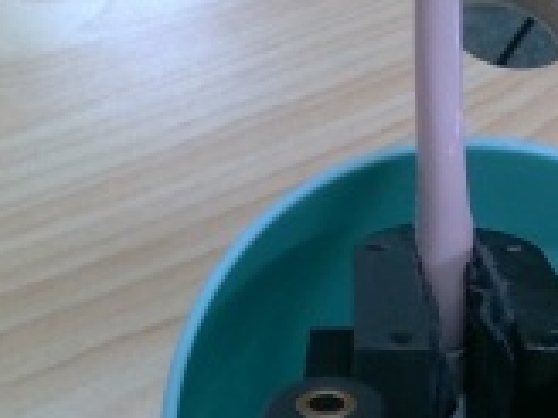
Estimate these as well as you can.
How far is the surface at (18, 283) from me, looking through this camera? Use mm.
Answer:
210 millimetres
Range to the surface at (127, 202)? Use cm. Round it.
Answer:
23 centimetres
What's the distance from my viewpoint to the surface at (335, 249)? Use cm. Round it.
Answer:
10 centimetres
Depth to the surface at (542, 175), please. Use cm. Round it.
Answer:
10 centimetres
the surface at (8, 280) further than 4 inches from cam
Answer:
Yes
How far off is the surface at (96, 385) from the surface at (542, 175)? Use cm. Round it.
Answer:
13 centimetres
